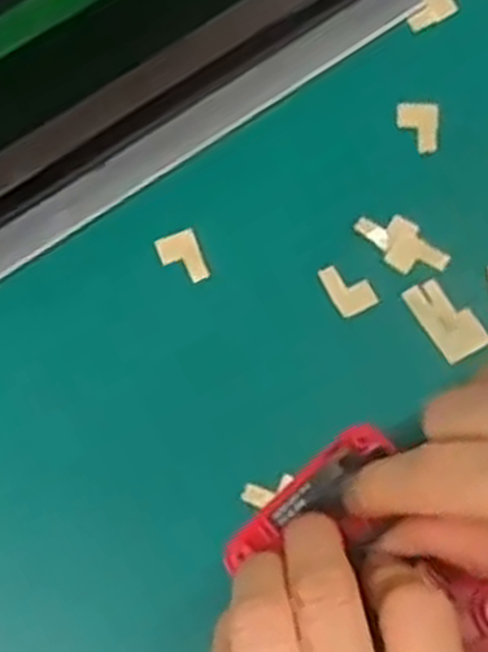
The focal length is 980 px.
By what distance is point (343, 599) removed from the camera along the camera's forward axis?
9.65 inches

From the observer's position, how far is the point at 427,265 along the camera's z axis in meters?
0.322

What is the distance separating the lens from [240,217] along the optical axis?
48.1 cm

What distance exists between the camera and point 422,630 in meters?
0.242

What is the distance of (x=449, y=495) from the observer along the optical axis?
10.05 inches

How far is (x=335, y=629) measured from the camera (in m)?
0.241

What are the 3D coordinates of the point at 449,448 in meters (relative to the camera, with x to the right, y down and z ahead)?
(0.054, 0.032, 0.259)

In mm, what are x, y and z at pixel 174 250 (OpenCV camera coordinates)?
(-23, -25, 325)

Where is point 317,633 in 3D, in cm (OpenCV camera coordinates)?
(1.8, 7.6, 24.0)

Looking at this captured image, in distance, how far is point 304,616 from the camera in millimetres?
243

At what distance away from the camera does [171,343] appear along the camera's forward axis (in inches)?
19.36

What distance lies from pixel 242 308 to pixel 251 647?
0.262 meters

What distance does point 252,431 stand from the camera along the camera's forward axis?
49.1 cm
